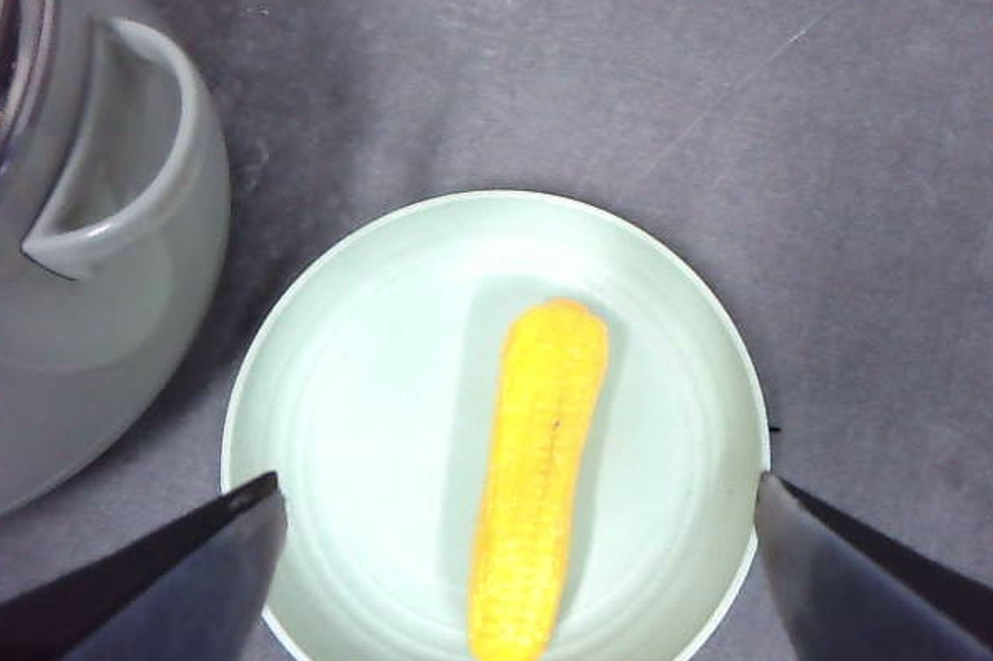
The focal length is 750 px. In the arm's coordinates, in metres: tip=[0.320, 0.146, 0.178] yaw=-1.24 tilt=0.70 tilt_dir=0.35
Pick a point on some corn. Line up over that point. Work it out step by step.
Corn: pixel (540, 482)
Where the gripper would land: (521, 543)
Error right in the image ≈ 0.007 m
Error up in the image ≈ 0.020 m
Image right, in the arm's axes = (cos(yaw), sin(yaw)) = (cos(-1.24), sin(-1.24)) = (0.325, -0.946)
Image up, in the arm's axes = (-sin(yaw), cos(yaw)) = (0.946, 0.325)
Move = error right × image right + error up × image up = 0.007 × (0.325, -0.946) + 0.020 × (0.946, 0.325) = (0.021, 0.000) m
Target = tip + move = (0.320, 0.146) + (0.021, 0.000) = (0.341, 0.146) m
Distance to move = √(0.021² + 0.000²) = 0.021 m
Already lined up (within 0.02 m)? 0.021 ≥ 0.02, so no
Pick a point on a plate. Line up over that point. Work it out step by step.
Plate: pixel (361, 367)
Where the gripper would land: (521, 543)
Error right in the image ≈ -0.066 m
Error up in the image ≈ 0.070 m
Image right, in the arm's axes = (cos(yaw), sin(yaw)) = (cos(-1.24), sin(-1.24)) = (0.325, -0.946)
Image up, in the arm's axes = (-sin(yaw), cos(yaw)) = (0.946, 0.325)
Move = error right × image right + error up × image up = -0.066 × (0.325, -0.946) + 0.070 × (0.946, 0.325) = (0.045, 0.085) m
Target = tip + move = (0.320, 0.146) + (0.045, 0.085) = (0.365, 0.231) m
Distance to move = √(0.045² + 0.085²) = 0.096 m
Already lined up (within 0.02 m)? 0.096 ≥ 0.02, so no
